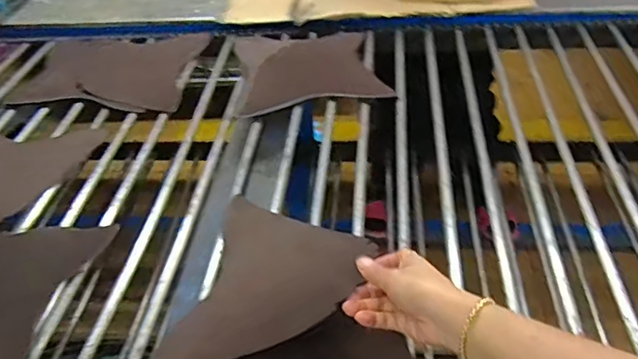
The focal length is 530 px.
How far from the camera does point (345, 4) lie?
111.3 cm

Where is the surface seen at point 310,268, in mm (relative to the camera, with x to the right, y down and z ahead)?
(-10, 104, 622)

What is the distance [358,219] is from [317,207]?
2.28 inches

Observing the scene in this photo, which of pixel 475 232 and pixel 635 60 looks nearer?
pixel 475 232

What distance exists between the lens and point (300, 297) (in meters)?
0.597

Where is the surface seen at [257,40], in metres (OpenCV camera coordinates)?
(-0.123, -0.278, 1.063)

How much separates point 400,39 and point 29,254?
0.729m

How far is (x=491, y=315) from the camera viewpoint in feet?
1.343

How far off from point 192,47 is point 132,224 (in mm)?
471

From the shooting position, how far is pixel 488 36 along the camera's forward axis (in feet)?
3.326

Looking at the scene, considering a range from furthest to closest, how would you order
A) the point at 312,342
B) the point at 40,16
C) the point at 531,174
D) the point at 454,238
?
the point at 40,16 > the point at 531,174 > the point at 454,238 > the point at 312,342

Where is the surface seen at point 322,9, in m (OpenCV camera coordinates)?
(0.007, -0.357, 1.119)

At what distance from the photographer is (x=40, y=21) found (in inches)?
46.45

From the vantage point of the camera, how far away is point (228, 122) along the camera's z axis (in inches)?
33.83

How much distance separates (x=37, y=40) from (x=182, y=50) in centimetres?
33.7

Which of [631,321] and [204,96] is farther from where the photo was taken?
[204,96]

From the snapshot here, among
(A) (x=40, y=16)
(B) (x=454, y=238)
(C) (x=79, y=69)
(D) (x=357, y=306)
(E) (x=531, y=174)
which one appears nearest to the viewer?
(D) (x=357, y=306)

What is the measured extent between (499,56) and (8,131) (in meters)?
0.863

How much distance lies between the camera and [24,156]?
0.845m

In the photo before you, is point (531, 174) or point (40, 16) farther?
point (40, 16)

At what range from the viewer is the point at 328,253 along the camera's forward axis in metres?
0.630

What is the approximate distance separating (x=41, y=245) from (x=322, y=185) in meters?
0.377

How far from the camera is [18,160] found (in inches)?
32.90
